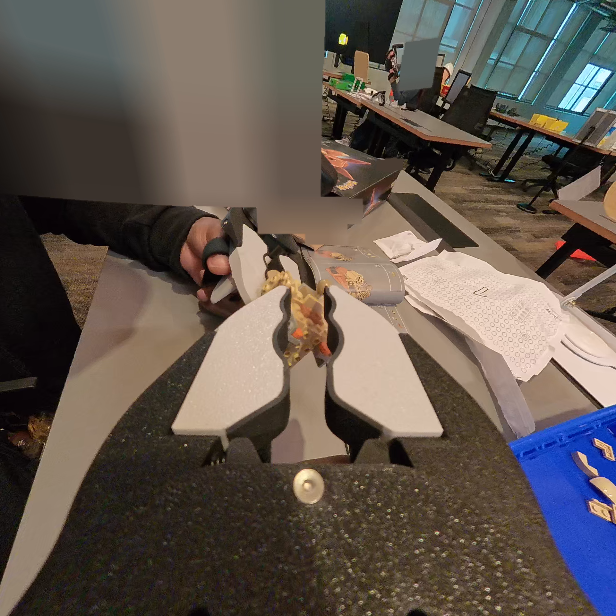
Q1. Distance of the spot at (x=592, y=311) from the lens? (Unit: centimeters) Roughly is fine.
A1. Close to 199 cm.

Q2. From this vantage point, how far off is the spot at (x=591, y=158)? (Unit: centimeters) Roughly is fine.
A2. The camera is 313 cm from the spot at (x=591, y=158).

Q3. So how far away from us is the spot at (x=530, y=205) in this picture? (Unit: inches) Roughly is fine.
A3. That's 133 in.

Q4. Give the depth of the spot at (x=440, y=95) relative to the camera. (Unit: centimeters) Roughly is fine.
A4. The spot at (x=440, y=95) sits about 370 cm away.

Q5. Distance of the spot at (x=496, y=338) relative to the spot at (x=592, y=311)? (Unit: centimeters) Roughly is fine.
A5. Just about 255 cm.

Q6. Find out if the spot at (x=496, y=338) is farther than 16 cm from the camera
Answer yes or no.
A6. yes

